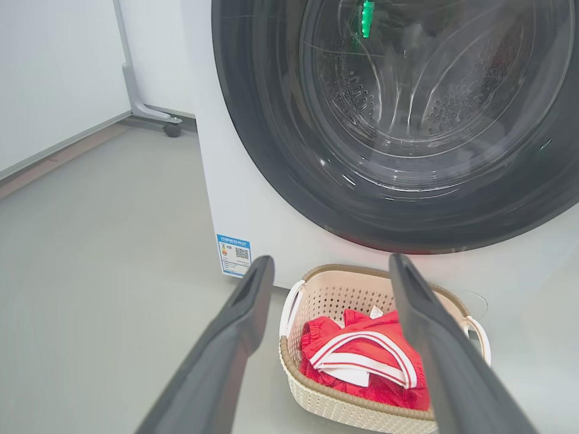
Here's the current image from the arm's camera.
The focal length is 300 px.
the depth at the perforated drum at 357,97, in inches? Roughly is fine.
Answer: 16
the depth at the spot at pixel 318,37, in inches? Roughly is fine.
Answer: 15
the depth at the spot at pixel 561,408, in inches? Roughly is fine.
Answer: 19
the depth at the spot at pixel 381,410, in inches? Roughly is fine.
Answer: 13
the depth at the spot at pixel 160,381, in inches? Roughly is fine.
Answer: 17
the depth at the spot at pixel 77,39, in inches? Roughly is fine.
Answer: 35
